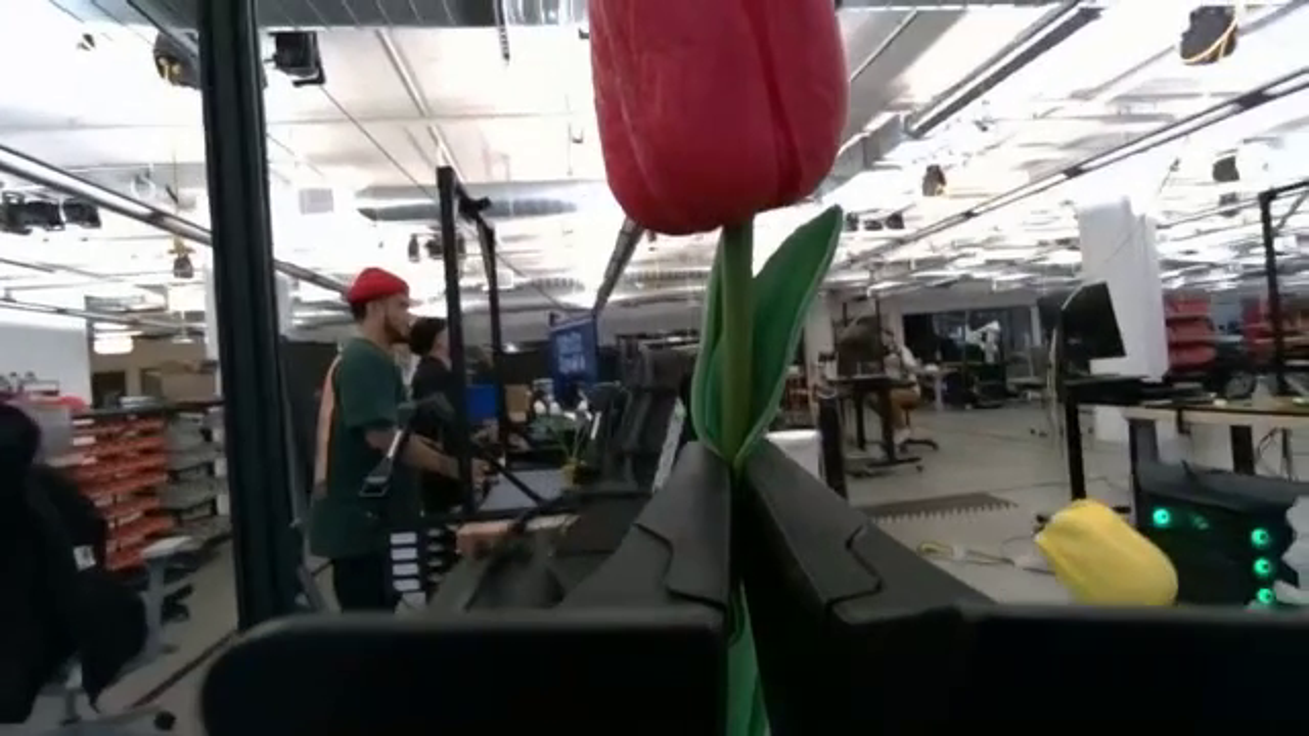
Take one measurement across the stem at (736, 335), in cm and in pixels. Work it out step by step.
Real span ≈ 3.4 cm
Edges: (736, 225), (736, 458)
Apparent span = 458 - 225 = 233 px
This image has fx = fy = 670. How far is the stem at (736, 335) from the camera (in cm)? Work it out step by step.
Depth = focal length * real span / apparent span = 670 * 3.4 / 233 = 9.8 cm
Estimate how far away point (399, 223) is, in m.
5.44
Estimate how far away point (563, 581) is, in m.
0.31
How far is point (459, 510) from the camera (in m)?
2.07
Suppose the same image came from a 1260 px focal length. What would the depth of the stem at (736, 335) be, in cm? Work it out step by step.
Depth = focal length * real span / apparent span = 1260 * 3.4 / 233 = 18.4 cm
